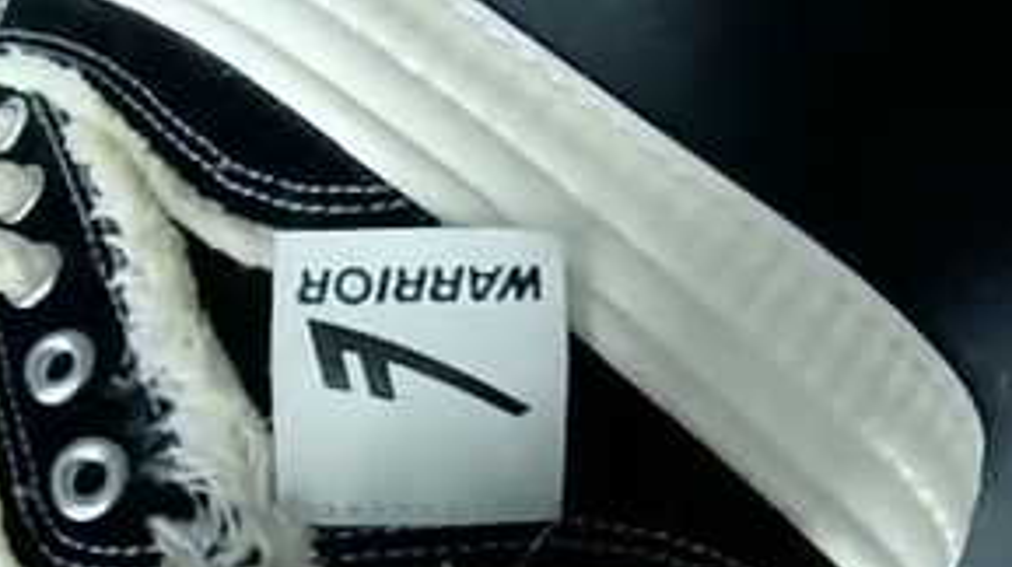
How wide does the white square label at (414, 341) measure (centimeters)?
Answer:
3.5 centimetres.
